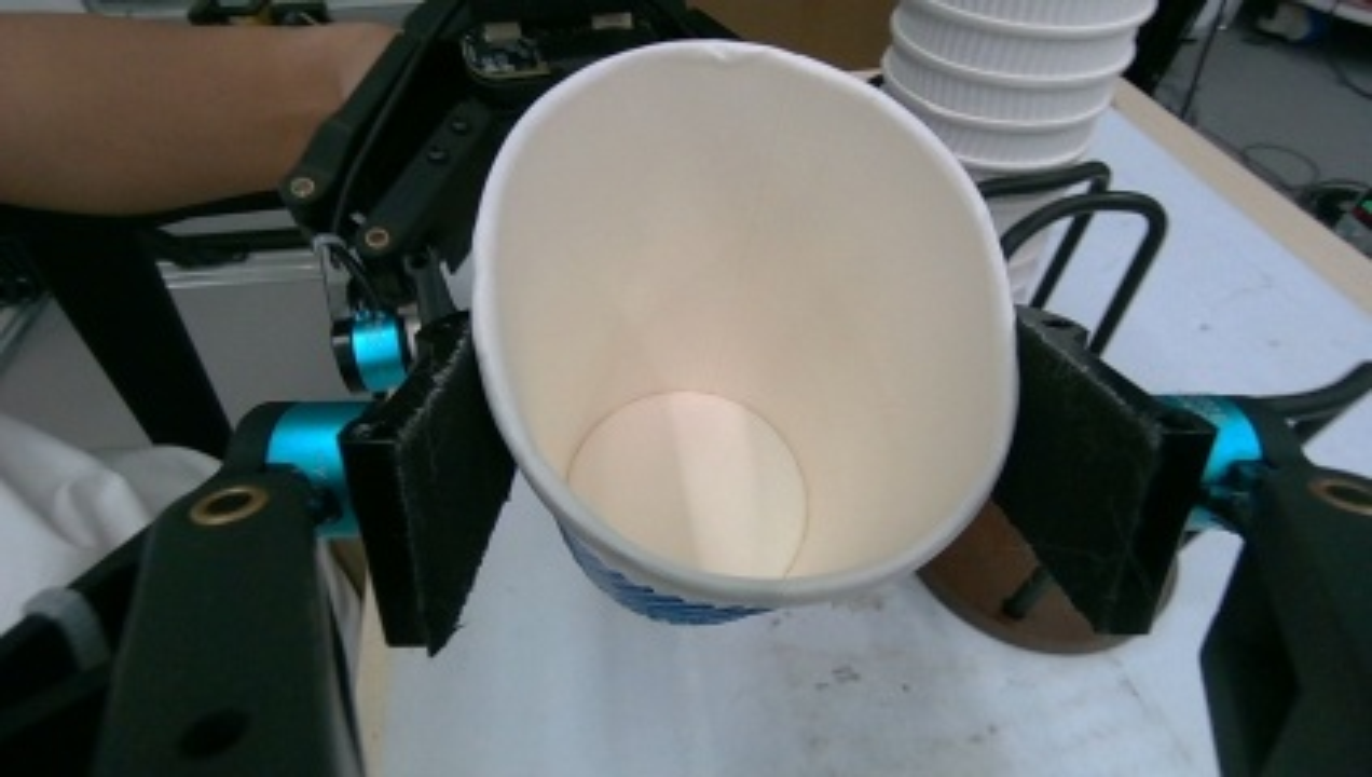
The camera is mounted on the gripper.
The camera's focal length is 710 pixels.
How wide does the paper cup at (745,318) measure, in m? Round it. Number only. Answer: 0.07
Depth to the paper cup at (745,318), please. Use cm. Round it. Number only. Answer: 15
